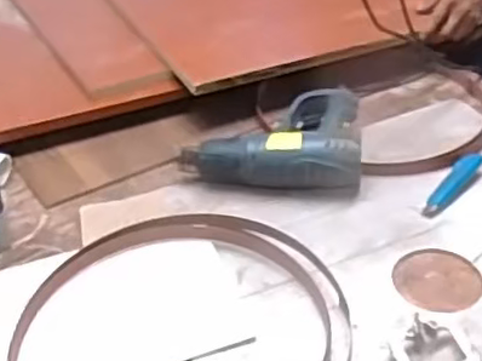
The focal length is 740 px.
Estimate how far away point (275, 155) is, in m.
1.069
